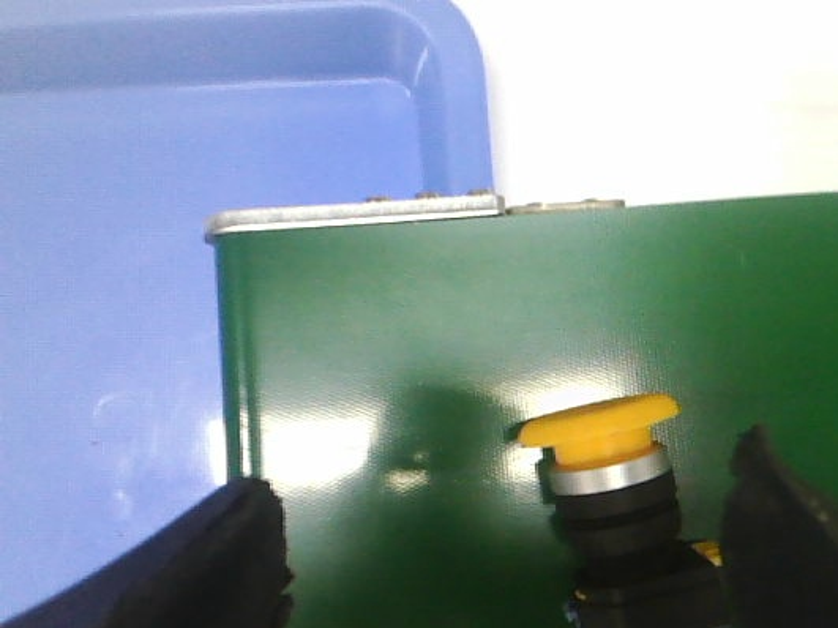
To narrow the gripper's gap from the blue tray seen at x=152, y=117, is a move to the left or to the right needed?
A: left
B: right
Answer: A: left
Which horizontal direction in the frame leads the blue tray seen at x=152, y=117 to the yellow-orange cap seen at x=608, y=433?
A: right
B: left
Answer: A: right
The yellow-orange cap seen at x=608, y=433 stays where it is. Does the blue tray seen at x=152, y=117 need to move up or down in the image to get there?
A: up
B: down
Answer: B: down
